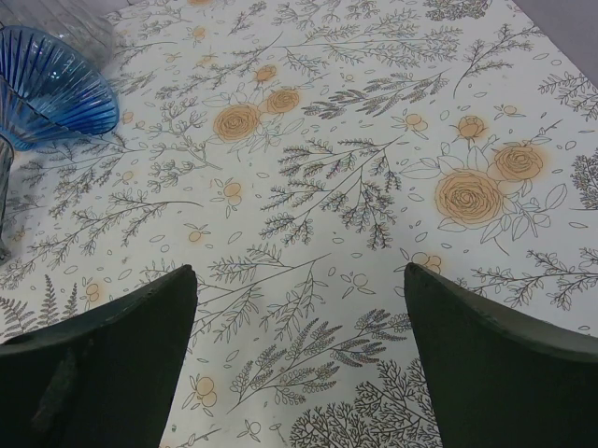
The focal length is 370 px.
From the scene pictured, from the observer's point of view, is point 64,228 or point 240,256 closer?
point 240,256

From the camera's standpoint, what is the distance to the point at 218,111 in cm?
30.4

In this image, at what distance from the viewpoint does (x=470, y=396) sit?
9.2 centimetres

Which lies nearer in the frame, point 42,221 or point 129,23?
point 42,221

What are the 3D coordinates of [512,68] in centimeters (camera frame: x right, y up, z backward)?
(15.4, 11.7, -26.6)

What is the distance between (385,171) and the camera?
24.6cm

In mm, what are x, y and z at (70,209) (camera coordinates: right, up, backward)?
(-183, 15, -286)

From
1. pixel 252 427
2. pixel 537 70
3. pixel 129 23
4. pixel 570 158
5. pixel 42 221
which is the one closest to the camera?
pixel 252 427

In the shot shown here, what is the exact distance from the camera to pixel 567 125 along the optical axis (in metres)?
0.235

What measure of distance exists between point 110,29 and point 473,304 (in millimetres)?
447

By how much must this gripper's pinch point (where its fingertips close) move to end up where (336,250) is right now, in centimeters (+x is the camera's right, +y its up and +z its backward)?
(2.3, 0.5, -7.7)

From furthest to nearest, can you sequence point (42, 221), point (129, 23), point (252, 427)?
point (129, 23), point (42, 221), point (252, 427)

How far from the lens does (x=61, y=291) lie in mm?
252

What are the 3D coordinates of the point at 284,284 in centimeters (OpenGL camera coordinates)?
(-1.1, -3.4, -22.3)

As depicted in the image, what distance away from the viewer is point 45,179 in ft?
1.007

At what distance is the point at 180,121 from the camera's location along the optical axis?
307 mm

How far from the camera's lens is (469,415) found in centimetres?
9.2

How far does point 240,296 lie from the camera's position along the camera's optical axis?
0.225m

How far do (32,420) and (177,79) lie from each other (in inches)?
12.95

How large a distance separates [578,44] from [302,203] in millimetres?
236

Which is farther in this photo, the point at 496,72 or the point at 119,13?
the point at 119,13

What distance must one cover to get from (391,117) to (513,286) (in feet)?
0.463

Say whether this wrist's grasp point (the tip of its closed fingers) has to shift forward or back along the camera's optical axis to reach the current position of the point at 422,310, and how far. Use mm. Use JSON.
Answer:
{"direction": "back", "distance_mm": 22}

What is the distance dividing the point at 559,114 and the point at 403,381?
20.2 centimetres

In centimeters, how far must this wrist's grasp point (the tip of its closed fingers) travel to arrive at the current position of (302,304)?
7.0

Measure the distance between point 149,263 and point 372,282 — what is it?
15.0 cm

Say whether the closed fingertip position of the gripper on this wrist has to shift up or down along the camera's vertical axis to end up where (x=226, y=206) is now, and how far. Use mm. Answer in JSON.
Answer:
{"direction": "up", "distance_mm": 34}
